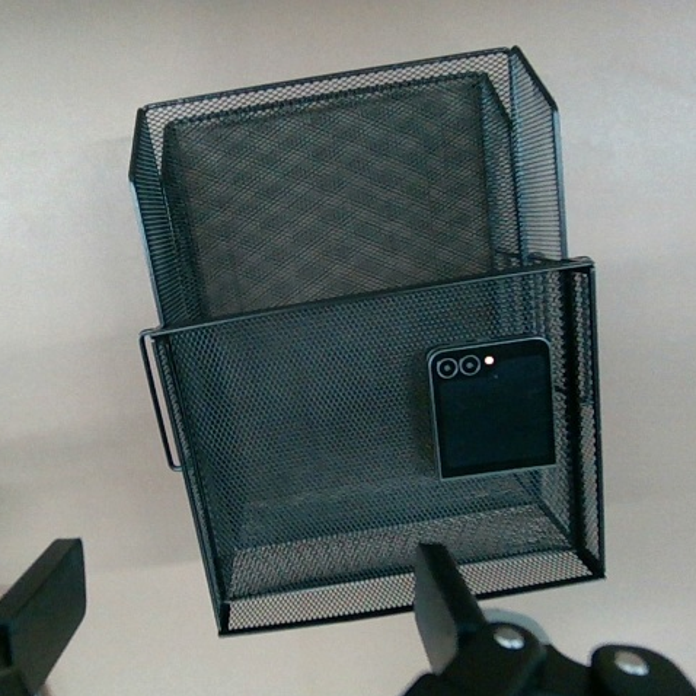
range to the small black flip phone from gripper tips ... 0.213 metres.
